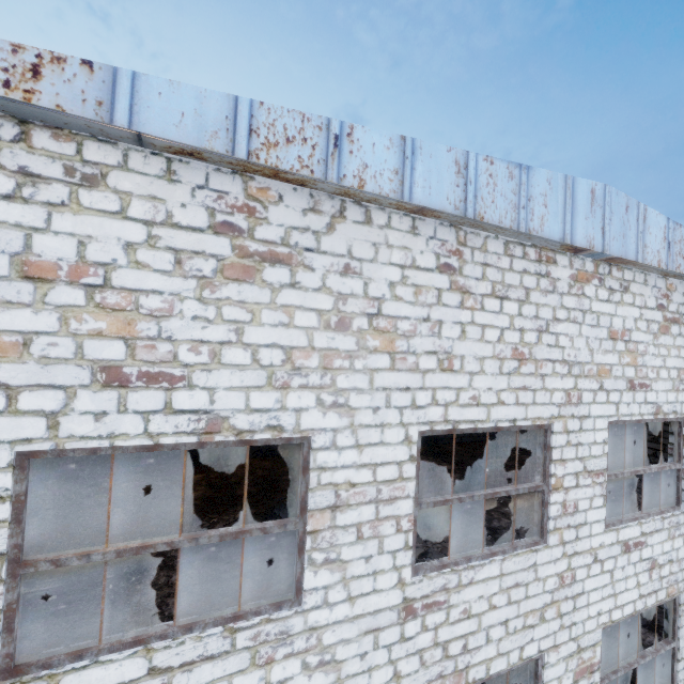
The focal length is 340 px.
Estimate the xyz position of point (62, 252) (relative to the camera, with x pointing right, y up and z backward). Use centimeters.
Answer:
(-271, 86, -331)

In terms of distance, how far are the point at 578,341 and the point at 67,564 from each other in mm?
8006

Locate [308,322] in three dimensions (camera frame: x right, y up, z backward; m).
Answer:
(-0.42, 0.25, -4.29)

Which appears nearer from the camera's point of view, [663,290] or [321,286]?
[321,286]

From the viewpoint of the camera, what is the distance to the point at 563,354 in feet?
20.3

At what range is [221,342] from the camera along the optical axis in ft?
12.8

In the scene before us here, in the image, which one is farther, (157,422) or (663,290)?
(663,290)

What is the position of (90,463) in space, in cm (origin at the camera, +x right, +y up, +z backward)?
(-645, -311, -877)

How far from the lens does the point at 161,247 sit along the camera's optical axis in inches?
144

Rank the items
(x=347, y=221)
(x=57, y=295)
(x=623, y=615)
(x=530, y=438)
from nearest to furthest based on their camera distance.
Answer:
(x=57, y=295) < (x=347, y=221) < (x=623, y=615) < (x=530, y=438)

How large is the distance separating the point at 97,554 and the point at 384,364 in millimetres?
3773

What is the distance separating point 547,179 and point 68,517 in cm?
1146

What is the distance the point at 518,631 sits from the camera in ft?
18.8

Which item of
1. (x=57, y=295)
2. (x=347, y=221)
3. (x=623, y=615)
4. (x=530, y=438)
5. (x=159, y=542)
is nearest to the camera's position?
(x=57, y=295)

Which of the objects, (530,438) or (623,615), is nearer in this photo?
(623,615)

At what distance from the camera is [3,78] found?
292 centimetres

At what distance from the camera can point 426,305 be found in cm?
501

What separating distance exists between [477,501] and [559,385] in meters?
5.72

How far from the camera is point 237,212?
396cm

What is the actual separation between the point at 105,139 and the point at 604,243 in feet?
25.1

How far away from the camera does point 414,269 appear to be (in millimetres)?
4918

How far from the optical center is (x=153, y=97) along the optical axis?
3.36 metres

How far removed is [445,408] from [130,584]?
6.25m
